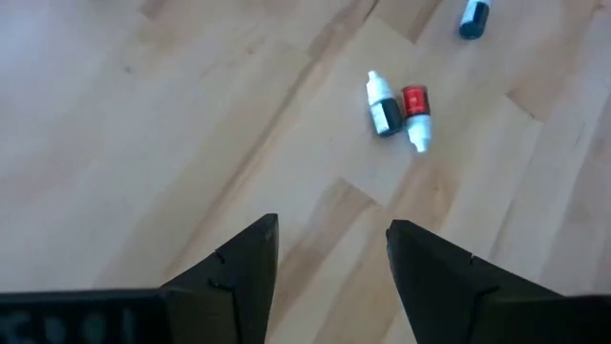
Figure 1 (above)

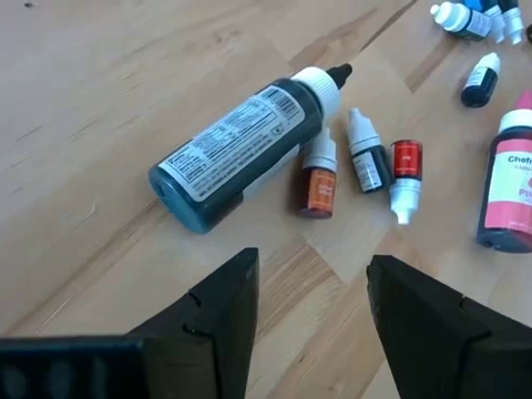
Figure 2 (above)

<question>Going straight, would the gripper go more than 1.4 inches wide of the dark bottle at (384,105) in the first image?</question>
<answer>yes</answer>
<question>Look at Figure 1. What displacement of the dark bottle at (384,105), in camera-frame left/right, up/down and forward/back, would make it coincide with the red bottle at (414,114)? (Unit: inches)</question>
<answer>right by 0.9 inches, then down by 0.2 inches, then forward by 0.1 inches</answer>
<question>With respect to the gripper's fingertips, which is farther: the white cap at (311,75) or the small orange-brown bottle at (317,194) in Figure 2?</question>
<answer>the white cap</answer>
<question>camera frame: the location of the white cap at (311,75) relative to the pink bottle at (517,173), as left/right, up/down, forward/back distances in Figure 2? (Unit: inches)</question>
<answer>left by 5.5 inches, then up by 1.8 inches, then back by 2.1 inches</answer>
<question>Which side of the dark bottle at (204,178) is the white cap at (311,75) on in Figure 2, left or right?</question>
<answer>right</answer>
